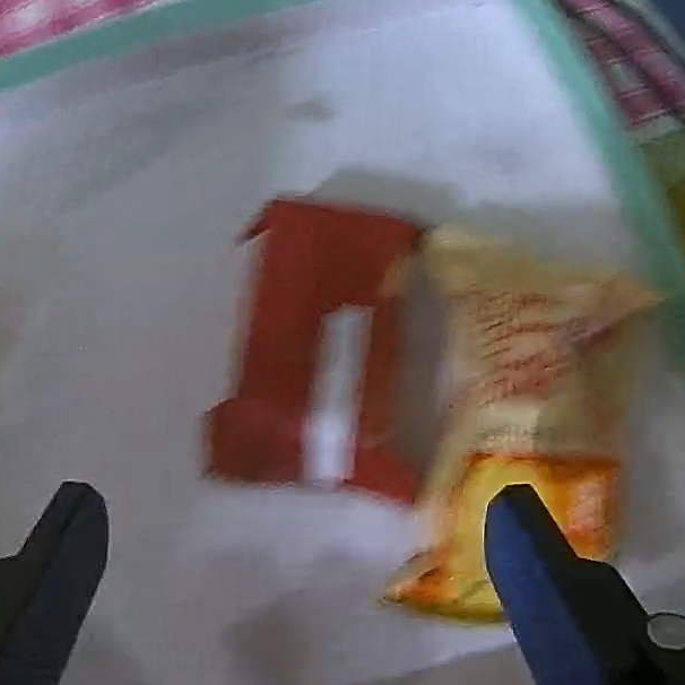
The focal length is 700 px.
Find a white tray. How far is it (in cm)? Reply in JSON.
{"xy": [85, 188], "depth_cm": 22.4}
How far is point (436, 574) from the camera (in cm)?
14.9
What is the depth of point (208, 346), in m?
0.201
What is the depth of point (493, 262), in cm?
17.2
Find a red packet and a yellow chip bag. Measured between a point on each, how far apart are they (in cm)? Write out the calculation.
Red packet: pixel (311, 412), depth ≈ 16.7 cm
Yellow chip bag: pixel (537, 335), depth ≈ 15.1 cm
Gap in the image plane ≈ 5.4 cm
Depth gap = 16.7 - 15.1 = 1.6 cm
Straight-line distance = sqrt(gap in the image plane^2 + depth gap^2) = sqrt(5.4^2 + 1.6^2) = 5.6 cm
